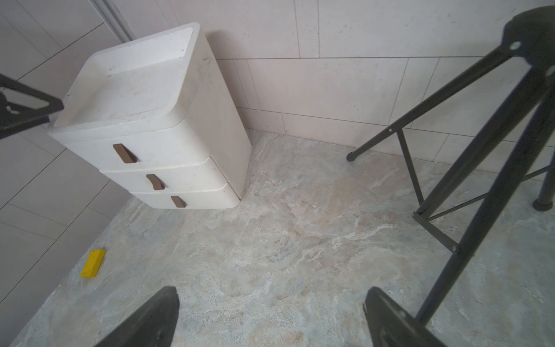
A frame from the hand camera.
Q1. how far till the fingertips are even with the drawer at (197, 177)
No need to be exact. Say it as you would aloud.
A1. two hundred eighty-two millimetres

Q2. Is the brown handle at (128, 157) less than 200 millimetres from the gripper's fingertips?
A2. no

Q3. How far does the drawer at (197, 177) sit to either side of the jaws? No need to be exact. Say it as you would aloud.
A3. left one hundred forty-four millimetres

